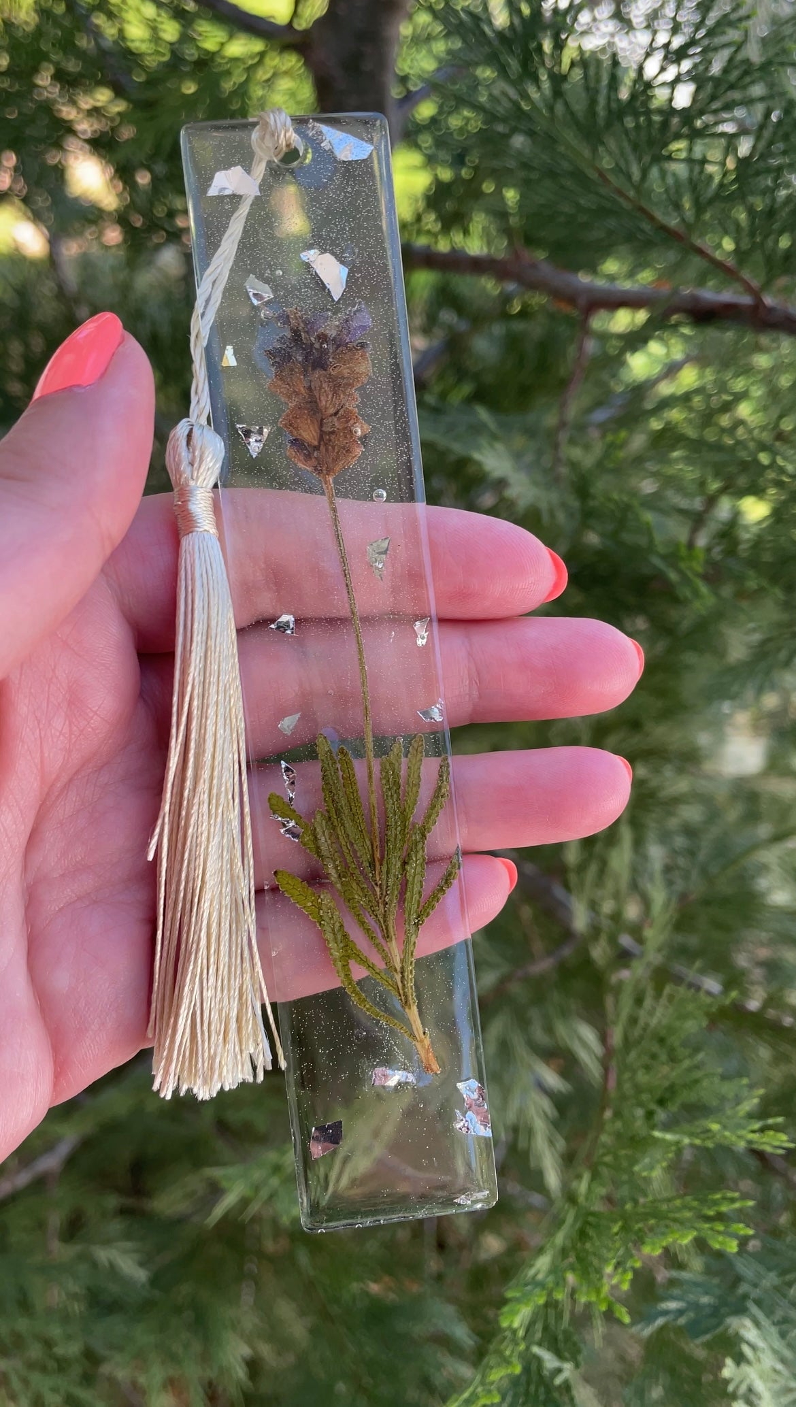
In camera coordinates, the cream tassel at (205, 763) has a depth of 17.4 cm.
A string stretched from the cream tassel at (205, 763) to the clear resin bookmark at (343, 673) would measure 2.4 cm.
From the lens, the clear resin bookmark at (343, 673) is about 18.5 cm away.
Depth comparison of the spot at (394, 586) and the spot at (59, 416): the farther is the spot at (394, 586).
